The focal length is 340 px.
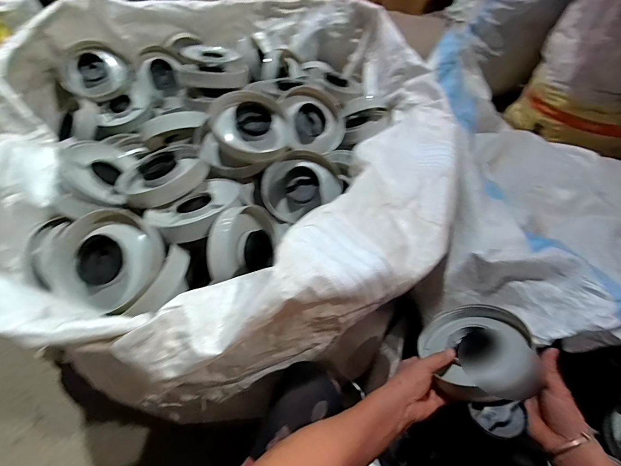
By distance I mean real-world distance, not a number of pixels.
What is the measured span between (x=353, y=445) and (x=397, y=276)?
21.0cm

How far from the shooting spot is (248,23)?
1313 millimetres

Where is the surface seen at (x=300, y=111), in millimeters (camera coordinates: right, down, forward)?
(-23, -275, 764)

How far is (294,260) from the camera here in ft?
1.319

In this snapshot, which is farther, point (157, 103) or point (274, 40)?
point (274, 40)

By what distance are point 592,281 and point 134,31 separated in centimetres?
136.0

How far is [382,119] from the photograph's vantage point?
0.906m

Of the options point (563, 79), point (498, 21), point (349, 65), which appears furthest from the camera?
point (498, 21)

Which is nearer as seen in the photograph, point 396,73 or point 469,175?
point 469,175

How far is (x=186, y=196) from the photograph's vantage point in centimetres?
60.5

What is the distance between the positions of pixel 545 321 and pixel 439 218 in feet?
0.830

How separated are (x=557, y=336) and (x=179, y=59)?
48.07 inches

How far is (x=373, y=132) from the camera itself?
923 mm

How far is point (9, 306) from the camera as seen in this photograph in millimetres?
388

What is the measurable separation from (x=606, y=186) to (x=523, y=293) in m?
0.691

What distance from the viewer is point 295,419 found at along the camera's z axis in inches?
17.16

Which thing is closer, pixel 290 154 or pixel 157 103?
pixel 290 154

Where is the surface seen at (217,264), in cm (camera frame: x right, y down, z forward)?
(-13.7, 4.6, 49.8)

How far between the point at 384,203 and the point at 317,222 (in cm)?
15.1

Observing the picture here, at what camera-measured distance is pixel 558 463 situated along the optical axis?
16.83 inches

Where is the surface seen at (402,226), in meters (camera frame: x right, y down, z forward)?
(0.147, -0.011, 0.541)

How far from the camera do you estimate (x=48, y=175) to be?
0.652 meters

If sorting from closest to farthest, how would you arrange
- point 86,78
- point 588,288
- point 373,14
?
point 588,288 < point 86,78 < point 373,14
